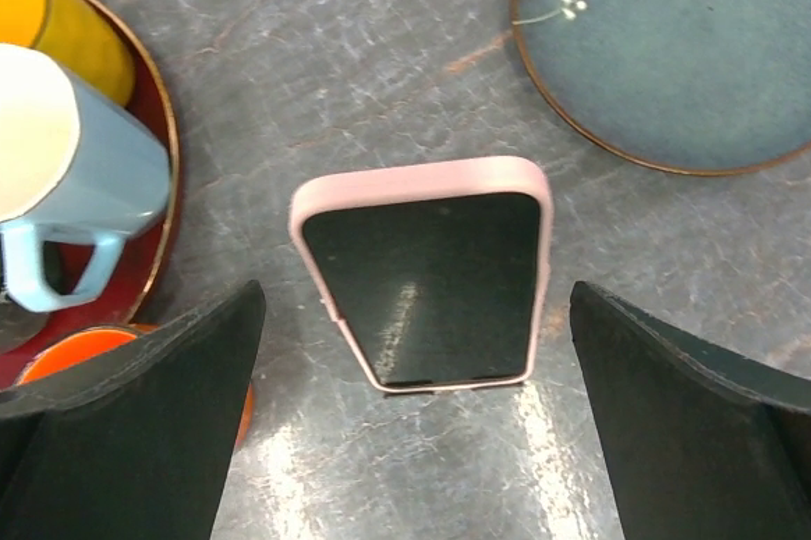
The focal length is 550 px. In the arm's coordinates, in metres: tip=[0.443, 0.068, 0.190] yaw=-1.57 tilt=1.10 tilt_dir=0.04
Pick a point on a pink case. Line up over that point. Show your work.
Pink case: pixel (488, 174)
Where the gripper would land: (426, 305)
Error right in the image ~ 0.020 m
Error up in the image ~ 0.030 m
Image right, in the arm's axes = (cos(yaw), sin(yaw)) = (cos(-1.57), sin(-1.57)) = (0.001, -1.000)
Image up, in the arm's axes = (-sin(yaw), cos(yaw)) = (1.000, 0.001)
Move = error right * image right + error up * image up = 0.020 * (0.001, -1.000) + 0.030 * (1.000, 0.001) = (0.030, -0.020) m
Target = tip + move = (0.443, 0.068) + (0.030, -0.020) = (0.473, 0.048) m
Distance to move = sqrt(0.030**2 + (-0.020)**2) = 0.036 m
Lined up before moving (within 0.02 m)? 0.036 >= 0.02, so no
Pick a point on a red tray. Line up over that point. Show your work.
Red tray: pixel (138, 272)
Where the gripper would land: (426, 305)
Error right in the image ~ -0.180 m
Error up in the image ~ 0.029 m
Image right, in the arm's axes = (cos(yaw), sin(yaw)) = (cos(-1.57), sin(-1.57)) = (0.001, -1.000)
Image up, in the arm's axes = (-sin(yaw), cos(yaw)) = (1.000, 0.001)
Move = error right * image right + error up * image up = -0.180 * (0.001, -1.000) + 0.029 * (1.000, 0.001) = (0.029, 0.180) m
Target = tip + move = (0.443, 0.068) + (0.029, 0.180) = (0.472, 0.248) m
Distance to move = sqrt(0.029**2 + 0.180**2) = 0.182 m
Lined up before moving (within 0.02 m)? 0.182 >= 0.02, so no
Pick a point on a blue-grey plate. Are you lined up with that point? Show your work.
Blue-grey plate: pixel (718, 53)
Where the gripper would land: (426, 305)
Error right in the image ~ 0.170 m
Error up in the image ~ 0.158 m
Image right, in the arm's axes = (cos(yaw), sin(yaw)) = (cos(-1.57), sin(-1.57)) = (0.001, -1.000)
Image up, in the arm's axes = (-sin(yaw), cos(yaw)) = (1.000, 0.001)
Move = error right * image right + error up * image up = 0.170 * (0.001, -1.000) + 0.158 * (1.000, 0.001) = (0.158, -0.170) m
Target = tip + move = (0.443, 0.068) + (0.158, -0.170) = (0.601, -0.102) m
Distance to move = sqrt(0.158**2 + (-0.170)**2) = 0.232 m
Lined up (within 0.02 m)? 0.232 >= 0.02, so no
